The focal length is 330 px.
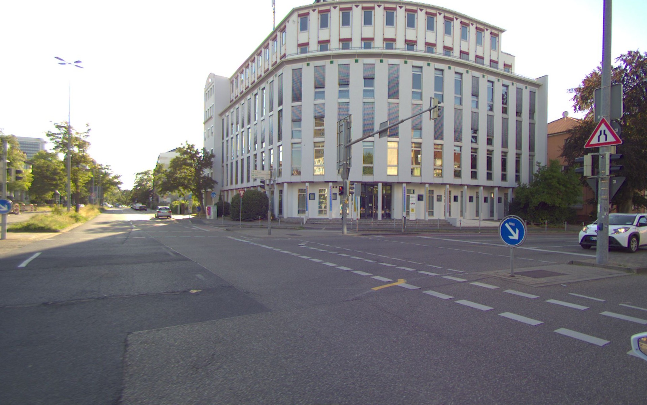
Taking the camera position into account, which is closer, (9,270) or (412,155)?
(9,270)

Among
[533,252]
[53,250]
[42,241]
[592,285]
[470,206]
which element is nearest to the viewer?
[592,285]

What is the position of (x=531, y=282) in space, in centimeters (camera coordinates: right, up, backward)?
(415, -149, -668)

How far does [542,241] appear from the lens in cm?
1593

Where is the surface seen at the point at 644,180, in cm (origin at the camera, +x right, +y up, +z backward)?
(3024, 228, -3146)

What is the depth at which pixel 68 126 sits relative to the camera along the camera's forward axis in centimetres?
3459

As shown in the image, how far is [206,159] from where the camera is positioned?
50.7m

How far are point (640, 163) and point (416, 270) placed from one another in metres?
35.7

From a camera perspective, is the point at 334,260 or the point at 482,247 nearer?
the point at 334,260

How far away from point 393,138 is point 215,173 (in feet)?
107

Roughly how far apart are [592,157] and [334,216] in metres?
26.2

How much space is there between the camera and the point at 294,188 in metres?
35.0

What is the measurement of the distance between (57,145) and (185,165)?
17904mm

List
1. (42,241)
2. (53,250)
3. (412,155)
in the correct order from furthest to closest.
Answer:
(412,155), (42,241), (53,250)

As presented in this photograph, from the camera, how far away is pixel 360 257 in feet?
31.4

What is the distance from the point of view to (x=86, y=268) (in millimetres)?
7340

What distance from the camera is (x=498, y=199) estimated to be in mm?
39211

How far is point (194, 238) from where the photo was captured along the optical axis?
14.3 metres

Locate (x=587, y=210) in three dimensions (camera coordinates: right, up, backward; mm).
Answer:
(29395, -602, -37345)

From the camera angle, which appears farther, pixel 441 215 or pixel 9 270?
pixel 441 215

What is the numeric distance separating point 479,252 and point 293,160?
25279 millimetres

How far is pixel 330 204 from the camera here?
111 ft

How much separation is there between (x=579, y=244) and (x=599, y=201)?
113ft
